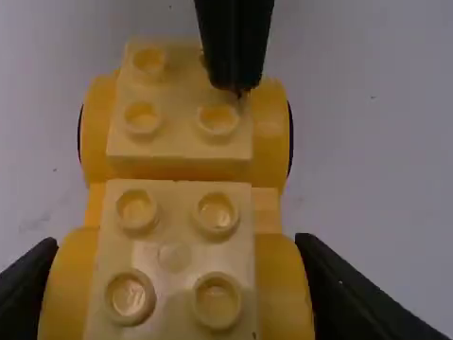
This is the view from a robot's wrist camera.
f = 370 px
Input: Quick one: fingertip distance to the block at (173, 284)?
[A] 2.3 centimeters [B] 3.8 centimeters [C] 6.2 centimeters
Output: A
